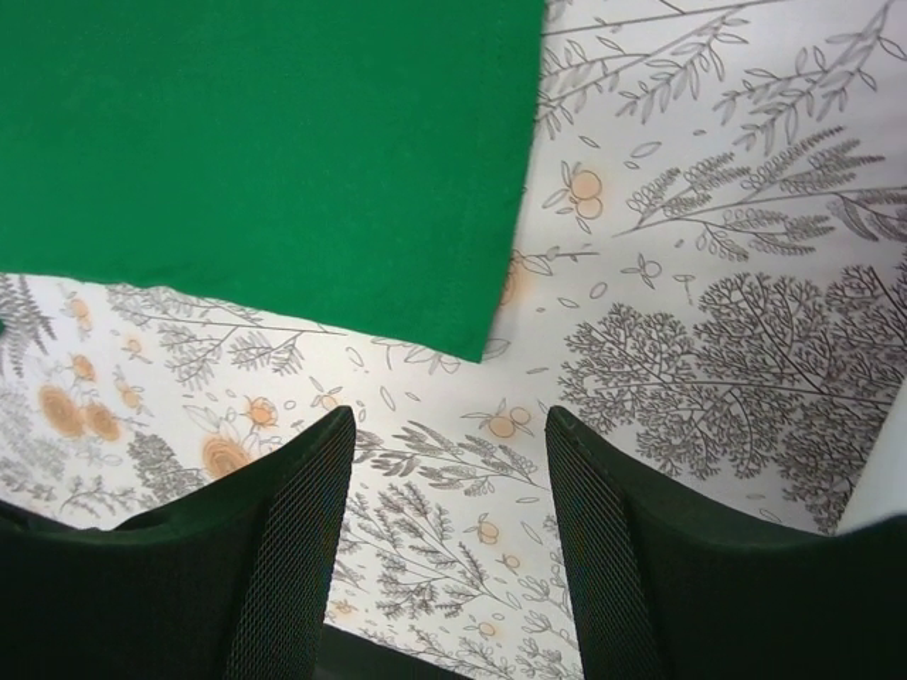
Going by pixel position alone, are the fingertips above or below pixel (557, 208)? below
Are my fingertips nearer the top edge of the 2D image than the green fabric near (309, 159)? no
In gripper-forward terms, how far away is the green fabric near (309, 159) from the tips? 121 millimeters
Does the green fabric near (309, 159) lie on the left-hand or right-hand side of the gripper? left
